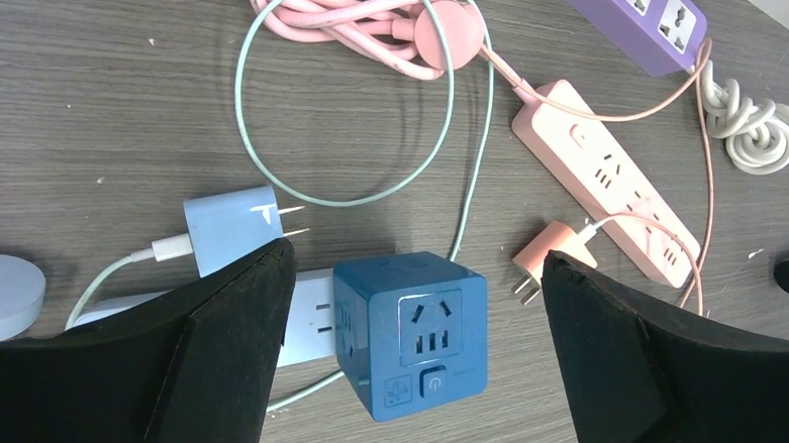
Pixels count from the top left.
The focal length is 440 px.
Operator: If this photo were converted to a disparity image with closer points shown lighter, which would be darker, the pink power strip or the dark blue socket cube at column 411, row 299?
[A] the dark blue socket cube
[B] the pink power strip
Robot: [B] the pink power strip
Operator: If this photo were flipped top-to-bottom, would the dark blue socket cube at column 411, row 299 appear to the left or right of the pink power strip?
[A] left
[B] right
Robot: [A] left
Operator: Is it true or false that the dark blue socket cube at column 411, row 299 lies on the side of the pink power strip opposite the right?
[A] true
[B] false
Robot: [A] true
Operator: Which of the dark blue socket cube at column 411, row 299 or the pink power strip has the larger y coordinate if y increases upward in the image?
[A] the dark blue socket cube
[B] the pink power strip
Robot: [B] the pink power strip
